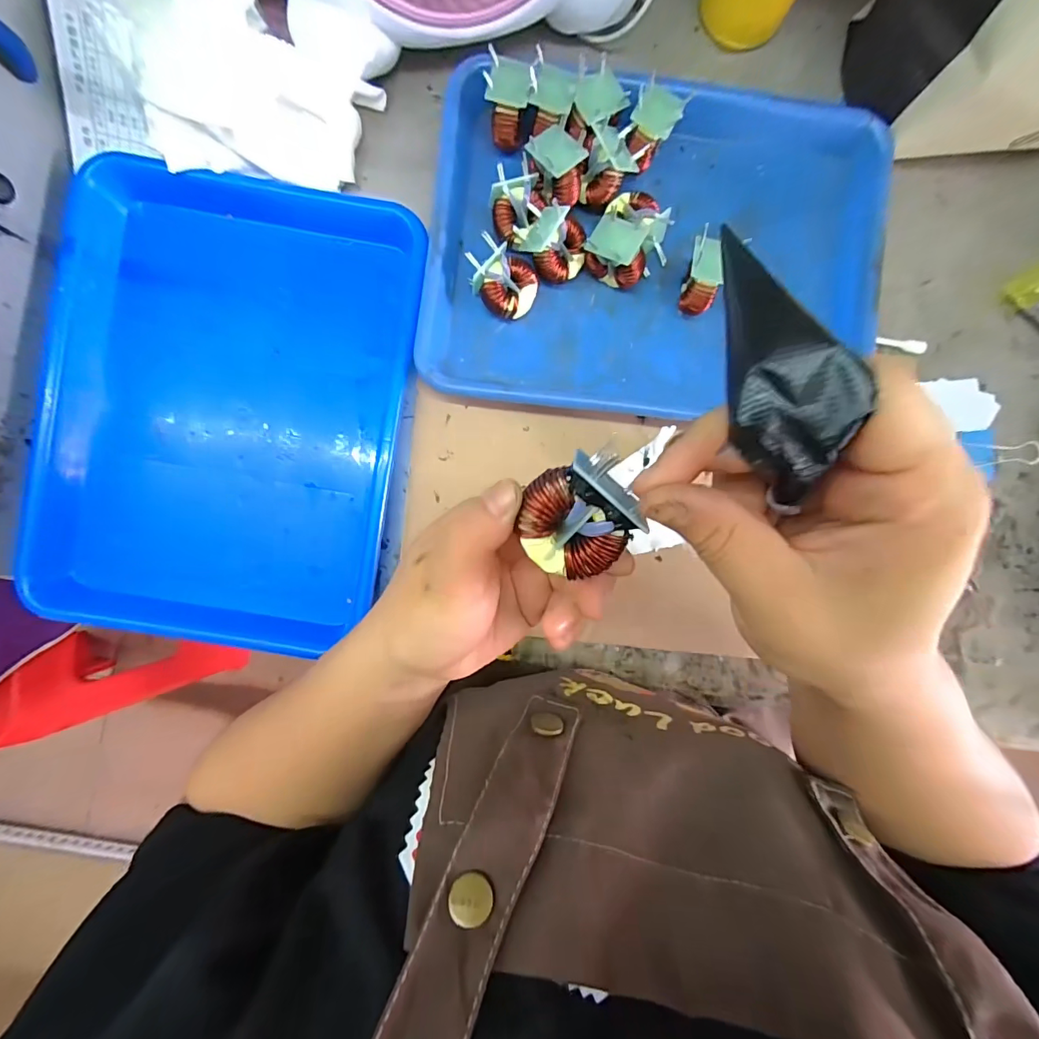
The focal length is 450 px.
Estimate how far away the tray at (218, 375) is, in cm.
34.2
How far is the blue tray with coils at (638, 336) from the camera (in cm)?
33.9
